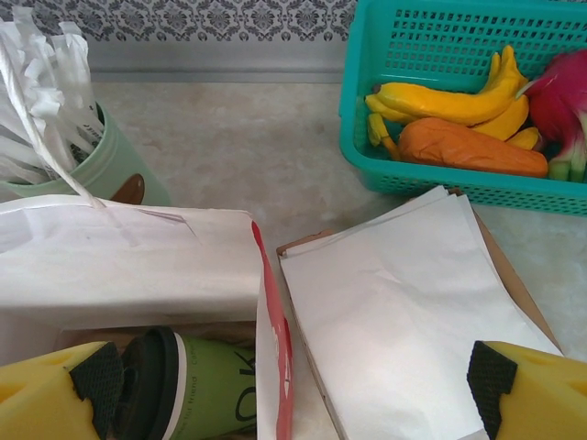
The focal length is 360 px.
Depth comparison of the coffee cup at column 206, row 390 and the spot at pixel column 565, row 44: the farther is the spot at pixel column 565, row 44.
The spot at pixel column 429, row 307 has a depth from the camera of 0.34 metres.
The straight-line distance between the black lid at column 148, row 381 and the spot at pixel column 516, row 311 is 0.33 metres.
